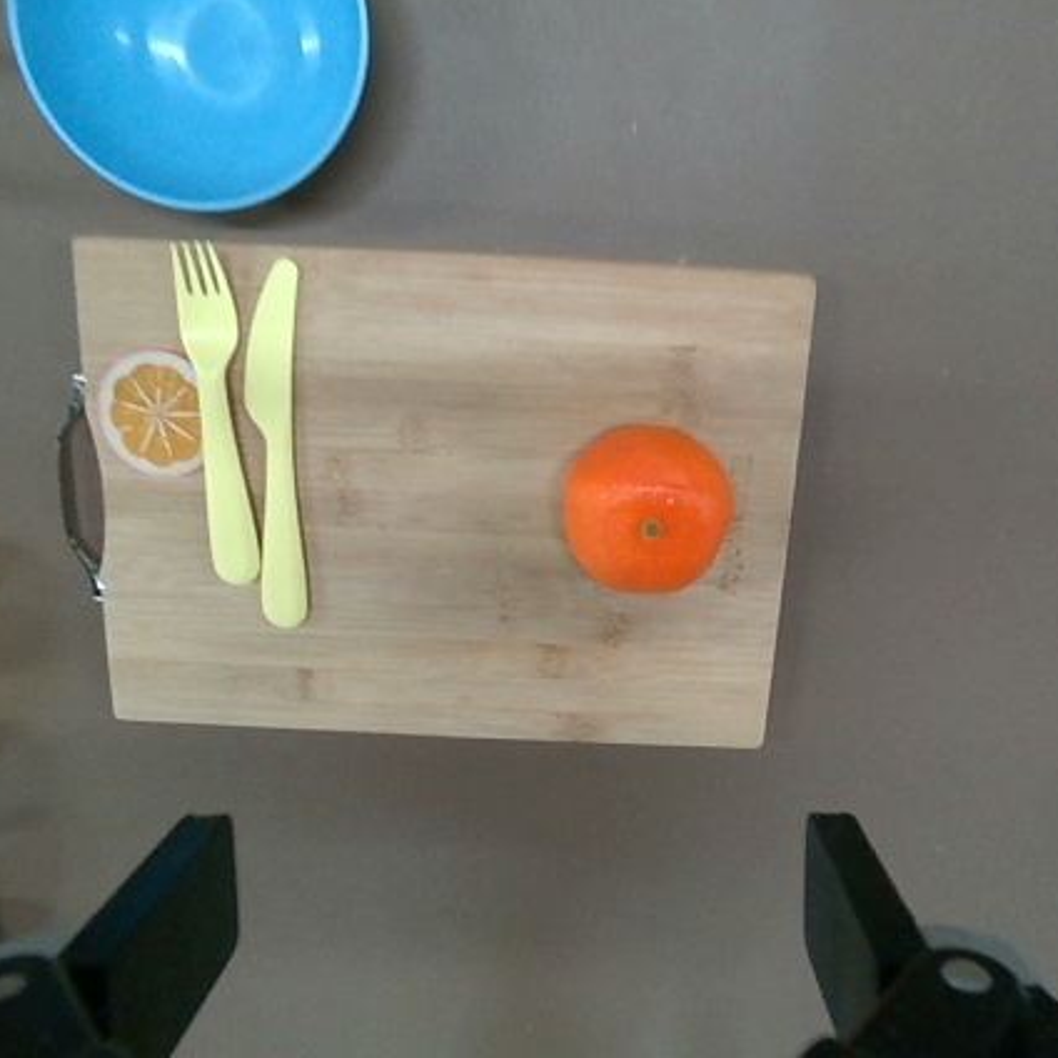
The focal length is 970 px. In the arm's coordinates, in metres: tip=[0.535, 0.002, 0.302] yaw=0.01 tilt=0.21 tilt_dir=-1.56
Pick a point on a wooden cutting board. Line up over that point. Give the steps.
Wooden cutting board: pixel (457, 378)
Going straight down, the gripper lands at: (560, 418)
Offset right in the picture ≈ -0.046 m
Offset up in the picture ≈ 0.020 m
Picture right, in the arm's axes = (cos(yaw), sin(yaw)) = (cos(0.01), sin(0.01)) = (1.000, 0.010)
Picture up, in the arm's axes = (-sin(yaw), cos(yaw)) = (-0.010, 1.000)
Move = offset right × picture right + offset up × picture up = -0.046 × (1.000, 0.010) + 0.020 × (-0.010, 1.000) = (-0.046, 0.020) m
Goal = tip + move = (0.535, 0.002) + (-0.046, 0.020) = (0.489, 0.022) m
Distance to move = √((-0.046)² + 0.020²) = 0.050 m
Lined up already (within 0.02 m)? 0.050 ≥ 0.02, so no
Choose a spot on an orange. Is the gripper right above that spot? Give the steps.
Orange: pixel (652, 502)
Going straight down, the gripper lands at: (560, 418)
Offset right in the picture ≈ 0.039 m
Offset up in the picture ≈ -0.022 m
Picture right, in the arm's axes = (cos(yaw), sin(yaw)) = (cos(0.01), sin(0.01)) = (1.000, 0.010)
Picture up, in the arm's axes = (-sin(yaw), cos(yaw)) = (-0.010, 1.000)
Move = offset right × picture right + offset up × picture up = 0.039 × (1.000, 0.010) + (-0.022) × (-0.010, 1.000) = (0.039, -0.022) m
Goal = tip + move = (0.535, 0.002) + (0.039, -0.022) = (0.574, -0.020) m
Distance to move = √(0.039² + (-0.022)²) = 0.045 m
Lined up (within 0.02 m)? 0.045 ≥ 0.02, so no
